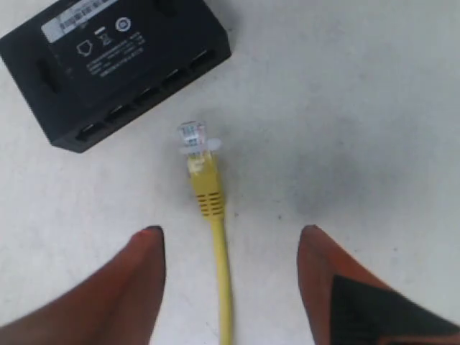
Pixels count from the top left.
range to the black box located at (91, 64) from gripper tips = 91 millimetres
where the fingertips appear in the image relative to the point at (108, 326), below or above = above
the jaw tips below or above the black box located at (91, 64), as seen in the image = below
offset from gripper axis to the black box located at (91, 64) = 56 millimetres left and 56 millimetres up
